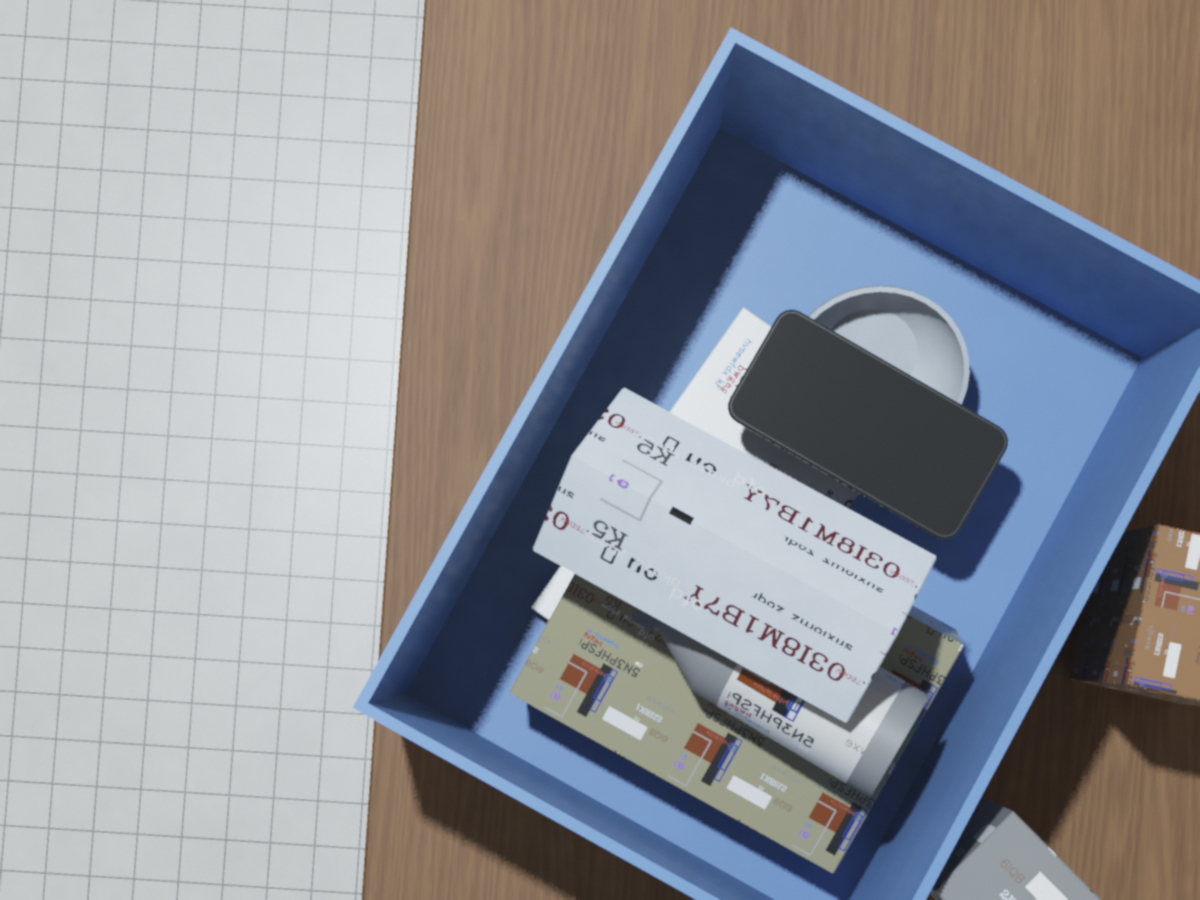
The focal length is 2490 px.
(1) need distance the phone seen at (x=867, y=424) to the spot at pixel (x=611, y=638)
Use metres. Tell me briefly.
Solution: About 0.2 m.
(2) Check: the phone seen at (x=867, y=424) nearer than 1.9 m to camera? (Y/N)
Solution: Y
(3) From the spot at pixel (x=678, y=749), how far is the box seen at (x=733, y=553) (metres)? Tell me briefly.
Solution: Approximately 0.2 m.
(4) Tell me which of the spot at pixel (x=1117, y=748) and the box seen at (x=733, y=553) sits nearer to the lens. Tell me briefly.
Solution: The box seen at (x=733, y=553) is closer.
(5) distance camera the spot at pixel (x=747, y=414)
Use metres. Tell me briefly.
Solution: Around 1.4 m.
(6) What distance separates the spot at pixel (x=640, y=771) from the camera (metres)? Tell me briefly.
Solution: It's roughly 1.5 m from the lens.
